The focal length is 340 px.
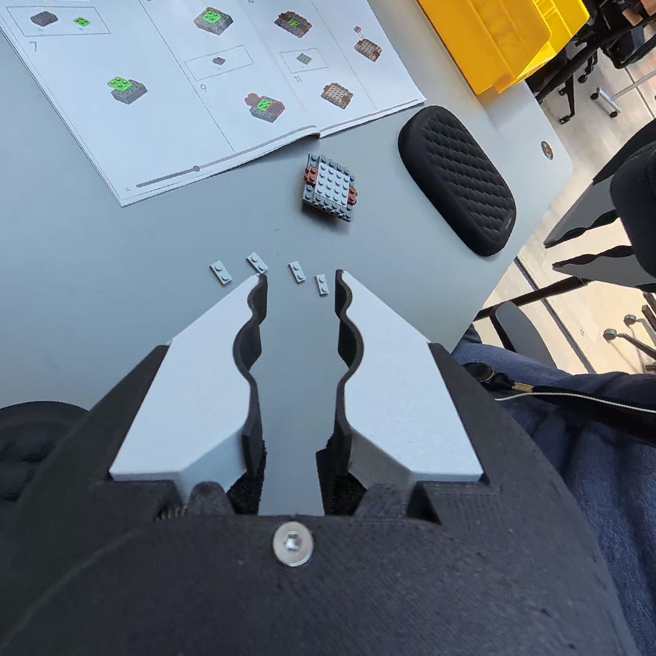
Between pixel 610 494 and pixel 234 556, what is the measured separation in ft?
0.946

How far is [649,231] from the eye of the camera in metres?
0.105

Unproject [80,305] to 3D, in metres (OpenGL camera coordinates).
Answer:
(-0.143, 0.013, -0.184)

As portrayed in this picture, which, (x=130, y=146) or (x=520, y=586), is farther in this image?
(x=130, y=146)

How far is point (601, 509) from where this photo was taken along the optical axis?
24.2 centimetres

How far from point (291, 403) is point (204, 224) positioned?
0.143 m

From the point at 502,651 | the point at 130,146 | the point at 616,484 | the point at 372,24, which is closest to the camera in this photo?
the point at 502,651

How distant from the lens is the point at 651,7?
1120 millimetres

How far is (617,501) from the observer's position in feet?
0.795

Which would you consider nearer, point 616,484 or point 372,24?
point 616,484

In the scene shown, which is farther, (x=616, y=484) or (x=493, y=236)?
(x=493, y=236)

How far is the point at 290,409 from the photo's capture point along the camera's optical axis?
24.4 cm

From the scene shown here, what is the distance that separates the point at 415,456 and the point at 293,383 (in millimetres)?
186

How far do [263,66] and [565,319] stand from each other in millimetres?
2317

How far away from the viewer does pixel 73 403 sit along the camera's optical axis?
176mm

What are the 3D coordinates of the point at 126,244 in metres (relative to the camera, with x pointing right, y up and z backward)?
(-0.129, 0.053, -0.203)

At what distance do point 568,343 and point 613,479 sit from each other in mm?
2147

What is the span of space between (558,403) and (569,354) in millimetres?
2060

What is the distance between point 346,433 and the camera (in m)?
0.073

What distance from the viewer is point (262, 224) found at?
0.854ft

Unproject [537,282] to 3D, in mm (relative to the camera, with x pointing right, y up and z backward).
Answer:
(1174, 268, -2022)

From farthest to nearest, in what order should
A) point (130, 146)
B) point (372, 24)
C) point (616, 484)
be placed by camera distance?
point (372, 24) → point (616, 484) → point (130, 146)

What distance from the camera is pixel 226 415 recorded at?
74mm
